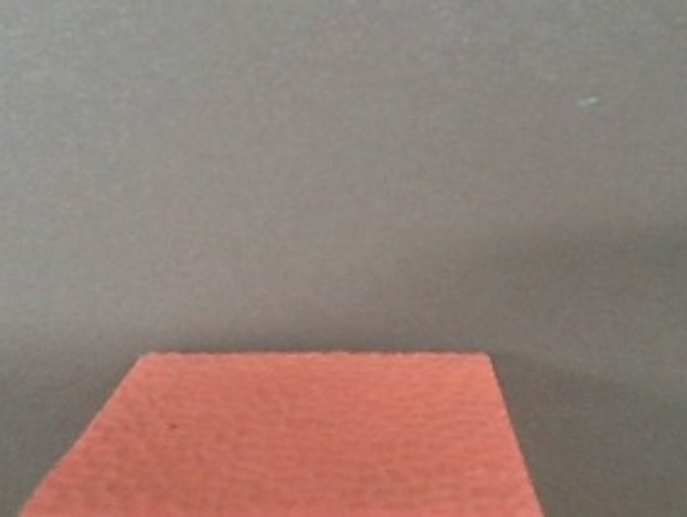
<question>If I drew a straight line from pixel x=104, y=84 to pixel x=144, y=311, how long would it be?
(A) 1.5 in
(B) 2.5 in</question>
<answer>A</answer>
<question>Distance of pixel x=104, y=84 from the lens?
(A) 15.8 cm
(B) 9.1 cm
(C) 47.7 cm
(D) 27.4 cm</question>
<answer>A</answer>
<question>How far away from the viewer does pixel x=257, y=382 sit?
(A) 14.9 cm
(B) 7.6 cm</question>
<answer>A</answer>
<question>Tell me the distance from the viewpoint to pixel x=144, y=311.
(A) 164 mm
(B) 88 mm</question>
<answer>A</answer>
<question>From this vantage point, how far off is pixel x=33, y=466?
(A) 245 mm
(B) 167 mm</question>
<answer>B</answer>
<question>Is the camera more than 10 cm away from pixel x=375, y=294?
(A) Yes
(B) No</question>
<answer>A</answer>
